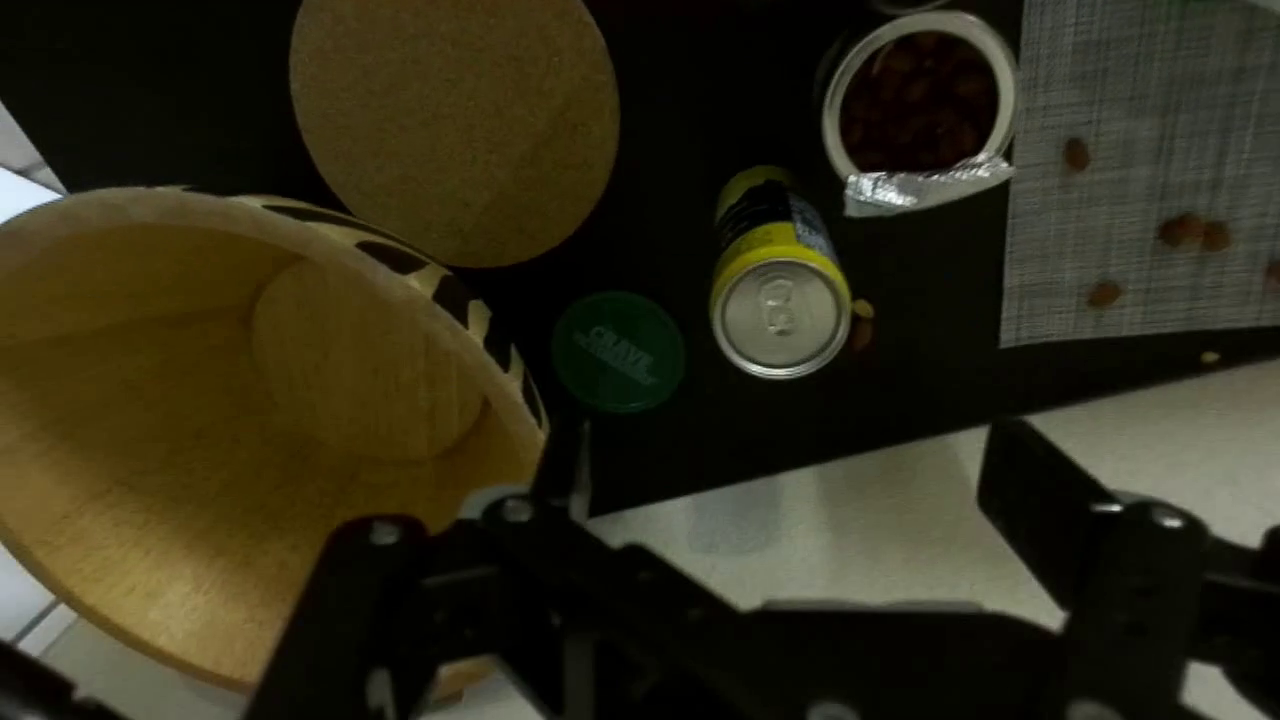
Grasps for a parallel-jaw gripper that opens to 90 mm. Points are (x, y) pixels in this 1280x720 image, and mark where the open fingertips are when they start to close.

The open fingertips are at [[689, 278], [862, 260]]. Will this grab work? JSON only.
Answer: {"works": true}

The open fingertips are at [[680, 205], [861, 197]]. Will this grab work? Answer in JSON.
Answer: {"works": false, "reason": "slips"}

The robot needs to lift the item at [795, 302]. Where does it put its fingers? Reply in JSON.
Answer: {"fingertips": [[690, 303], [867, 272]]}

